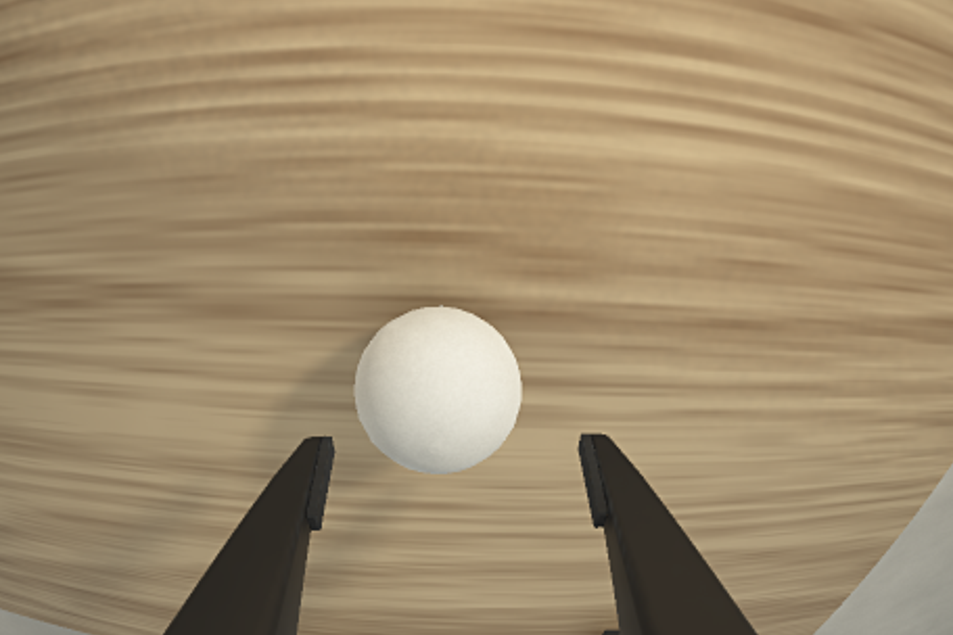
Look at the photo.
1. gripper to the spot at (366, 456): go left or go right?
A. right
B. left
B
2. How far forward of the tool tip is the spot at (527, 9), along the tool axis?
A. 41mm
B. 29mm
A
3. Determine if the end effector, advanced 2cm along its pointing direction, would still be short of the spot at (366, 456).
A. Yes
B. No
A
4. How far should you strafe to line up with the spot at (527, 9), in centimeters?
1.6cm right
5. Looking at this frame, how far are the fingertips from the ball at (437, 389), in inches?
0.6in
